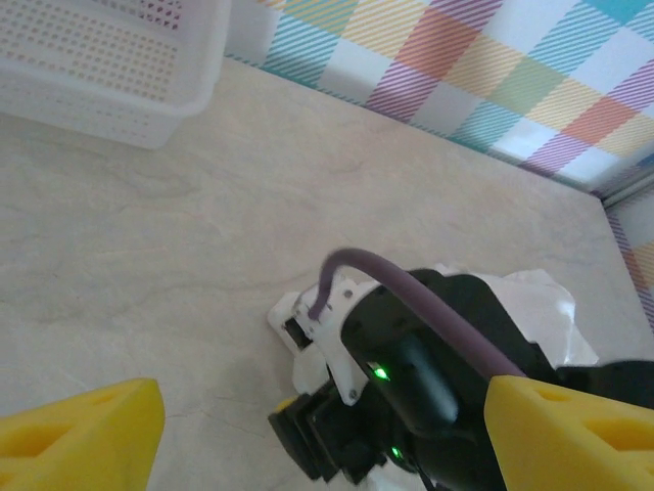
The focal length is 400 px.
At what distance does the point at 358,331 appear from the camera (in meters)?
0.188

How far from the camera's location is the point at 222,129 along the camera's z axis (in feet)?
1.636

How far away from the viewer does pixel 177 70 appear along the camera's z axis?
503 millimetres

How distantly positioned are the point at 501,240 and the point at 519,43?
0.287 meters

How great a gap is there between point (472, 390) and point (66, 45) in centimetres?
54.1

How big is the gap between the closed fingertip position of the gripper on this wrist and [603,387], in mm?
147

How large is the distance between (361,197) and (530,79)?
34.3cm

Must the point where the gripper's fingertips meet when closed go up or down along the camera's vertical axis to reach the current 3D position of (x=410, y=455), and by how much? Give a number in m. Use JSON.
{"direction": "down", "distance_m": 0.082}

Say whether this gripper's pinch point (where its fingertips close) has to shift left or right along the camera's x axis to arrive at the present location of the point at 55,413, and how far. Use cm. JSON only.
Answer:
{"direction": "left", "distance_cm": 5.0}

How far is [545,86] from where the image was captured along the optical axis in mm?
629

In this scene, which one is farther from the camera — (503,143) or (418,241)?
(503,143)

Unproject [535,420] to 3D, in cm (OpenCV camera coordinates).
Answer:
(4.0, 3.3, 7.4)

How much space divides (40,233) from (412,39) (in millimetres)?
518

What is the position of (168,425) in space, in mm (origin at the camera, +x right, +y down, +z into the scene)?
(-127, 147, 329)

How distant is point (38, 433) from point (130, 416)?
15 mm

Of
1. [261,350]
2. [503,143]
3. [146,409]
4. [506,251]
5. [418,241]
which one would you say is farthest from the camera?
[503,143]

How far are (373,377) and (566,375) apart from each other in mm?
99

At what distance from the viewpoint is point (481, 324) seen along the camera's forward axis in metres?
0.161

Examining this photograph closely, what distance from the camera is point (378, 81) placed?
622mm

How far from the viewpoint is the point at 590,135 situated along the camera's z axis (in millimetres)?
718

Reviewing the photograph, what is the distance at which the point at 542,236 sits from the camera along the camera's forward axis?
0.678 m

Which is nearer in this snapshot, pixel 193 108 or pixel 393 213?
pixel 193 108

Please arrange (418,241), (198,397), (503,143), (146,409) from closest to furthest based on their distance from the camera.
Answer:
(146,409), (198,397), (418,241), (503,143)

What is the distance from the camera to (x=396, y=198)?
0.571m

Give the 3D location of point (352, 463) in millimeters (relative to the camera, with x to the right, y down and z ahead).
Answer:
(20, 142, 261)

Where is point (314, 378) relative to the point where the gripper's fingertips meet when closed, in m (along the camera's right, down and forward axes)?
(-0.007, 0.082, 0.263)
